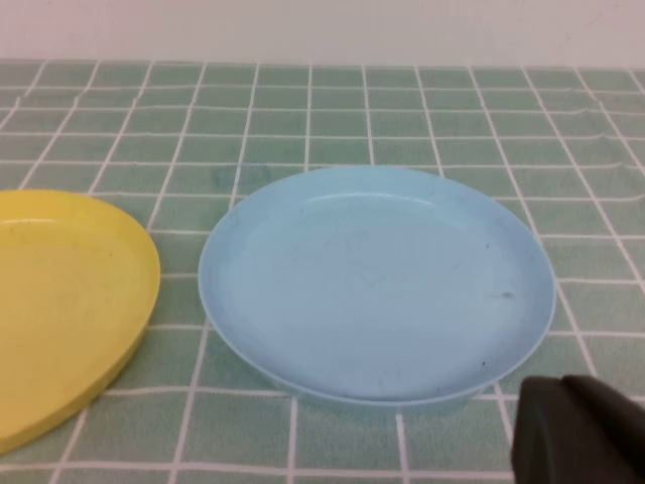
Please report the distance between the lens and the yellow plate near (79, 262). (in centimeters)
35.2 centimeters.
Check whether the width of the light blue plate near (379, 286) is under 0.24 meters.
Yes.
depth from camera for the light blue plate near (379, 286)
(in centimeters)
34.1 centimeters.
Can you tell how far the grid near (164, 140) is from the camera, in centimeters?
45.0 centimeters.
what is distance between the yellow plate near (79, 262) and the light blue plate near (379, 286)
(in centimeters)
17.2 centimeters.
